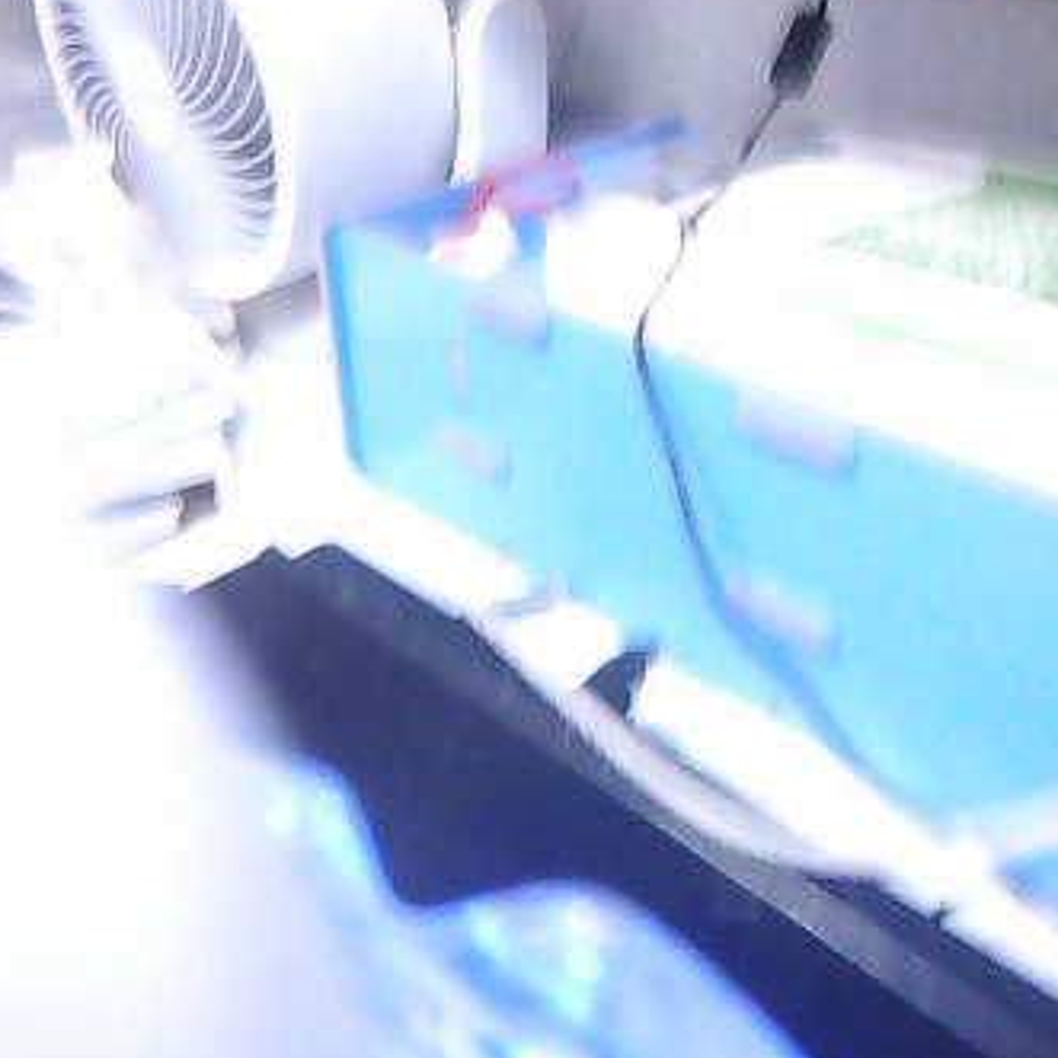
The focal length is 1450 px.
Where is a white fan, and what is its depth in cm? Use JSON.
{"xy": [286, 65], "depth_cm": 61.1}
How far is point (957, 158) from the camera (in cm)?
54.2
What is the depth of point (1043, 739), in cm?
38.6
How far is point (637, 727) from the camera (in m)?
0.466
